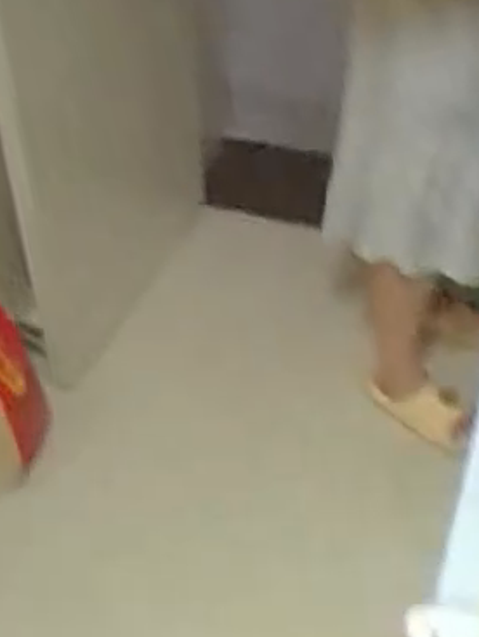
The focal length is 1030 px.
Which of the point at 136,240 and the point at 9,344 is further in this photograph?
the point at 136,240

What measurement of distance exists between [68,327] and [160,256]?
0.854 ft

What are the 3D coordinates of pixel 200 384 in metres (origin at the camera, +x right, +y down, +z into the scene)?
(-0.082, 0.140, 2.167)

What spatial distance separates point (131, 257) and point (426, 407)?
0.84m

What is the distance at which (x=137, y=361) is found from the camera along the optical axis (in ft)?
7.32

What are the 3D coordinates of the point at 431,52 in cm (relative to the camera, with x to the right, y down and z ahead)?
(28.2, -38.7, 153.4)

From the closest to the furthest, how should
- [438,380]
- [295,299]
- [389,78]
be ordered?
[389,78] < [438,380] < [295,299]

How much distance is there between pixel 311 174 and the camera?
2139 mm

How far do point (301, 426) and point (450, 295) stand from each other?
0.39 metres

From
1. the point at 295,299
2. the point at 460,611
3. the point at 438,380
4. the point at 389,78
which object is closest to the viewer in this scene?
the point at 460,611

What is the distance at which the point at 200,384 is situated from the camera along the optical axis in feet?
7.11

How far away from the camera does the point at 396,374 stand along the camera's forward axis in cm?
205.9

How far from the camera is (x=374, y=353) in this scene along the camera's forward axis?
2.09 metres

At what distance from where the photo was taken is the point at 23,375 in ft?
5.55

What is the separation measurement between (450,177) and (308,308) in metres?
0.66

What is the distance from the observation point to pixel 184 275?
7.483ft

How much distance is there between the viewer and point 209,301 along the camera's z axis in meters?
2.25

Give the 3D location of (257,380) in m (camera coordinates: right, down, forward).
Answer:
(0.039, 0.132, 2.153)

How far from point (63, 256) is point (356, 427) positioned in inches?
30.75

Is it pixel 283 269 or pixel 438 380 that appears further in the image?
pixel 283 269

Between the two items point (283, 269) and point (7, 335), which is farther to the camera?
point (283, 269)

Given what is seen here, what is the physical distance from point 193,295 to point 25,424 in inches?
26.00

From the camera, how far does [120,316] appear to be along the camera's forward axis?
2.29 meters
